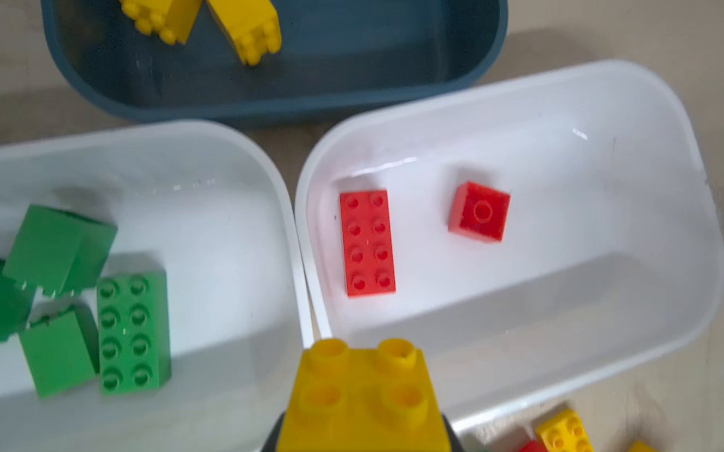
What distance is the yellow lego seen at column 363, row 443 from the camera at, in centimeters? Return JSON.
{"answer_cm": 6.7}
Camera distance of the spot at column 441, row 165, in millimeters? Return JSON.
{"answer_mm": 264}
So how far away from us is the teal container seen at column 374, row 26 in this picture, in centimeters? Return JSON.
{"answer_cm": 26.6}
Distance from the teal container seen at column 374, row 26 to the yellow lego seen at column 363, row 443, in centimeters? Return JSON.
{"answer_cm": 26.4}
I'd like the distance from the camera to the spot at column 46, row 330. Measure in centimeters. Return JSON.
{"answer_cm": 21.4}
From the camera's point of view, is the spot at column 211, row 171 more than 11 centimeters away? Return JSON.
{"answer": true}
